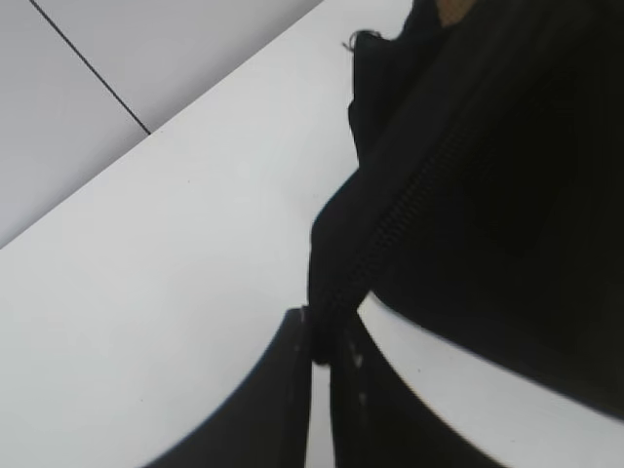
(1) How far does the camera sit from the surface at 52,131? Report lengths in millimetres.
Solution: ~360 mm
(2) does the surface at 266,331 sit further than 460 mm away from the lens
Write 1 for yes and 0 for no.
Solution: 0
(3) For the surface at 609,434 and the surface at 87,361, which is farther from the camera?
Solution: The surface at 87,361
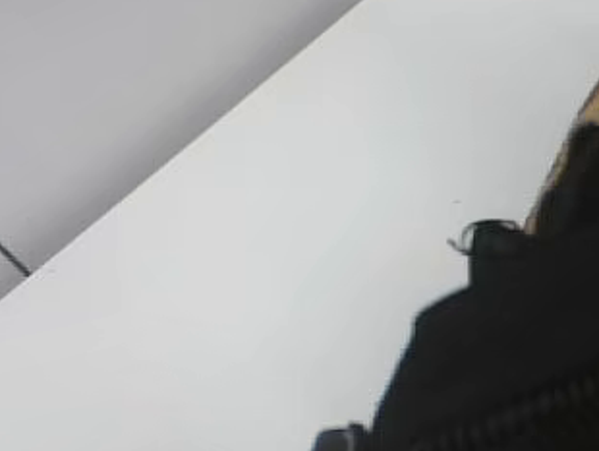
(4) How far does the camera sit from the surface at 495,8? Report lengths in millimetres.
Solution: ~409 mm
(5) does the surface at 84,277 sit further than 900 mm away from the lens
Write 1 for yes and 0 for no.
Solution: 0
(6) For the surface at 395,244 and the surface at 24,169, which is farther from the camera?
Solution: The surface at 24,169
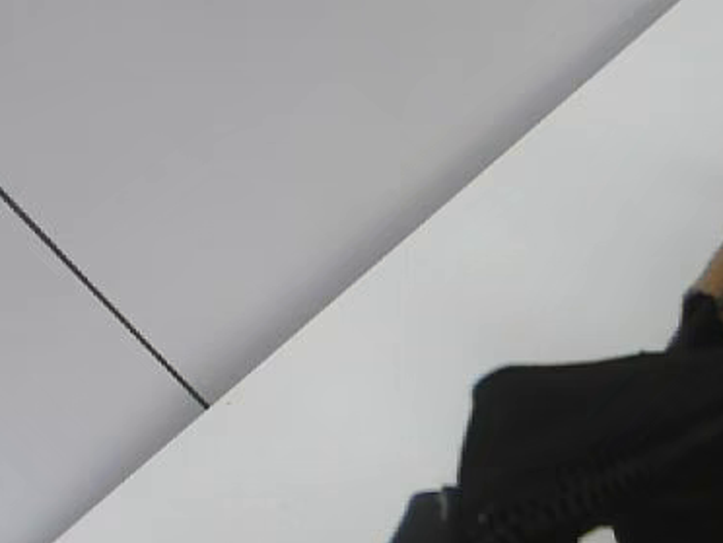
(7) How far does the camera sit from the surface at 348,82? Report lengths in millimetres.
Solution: ~437 mm
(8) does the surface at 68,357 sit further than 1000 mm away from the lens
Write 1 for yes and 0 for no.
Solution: 0
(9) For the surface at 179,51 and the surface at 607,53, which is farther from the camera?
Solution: The surface at 607,53
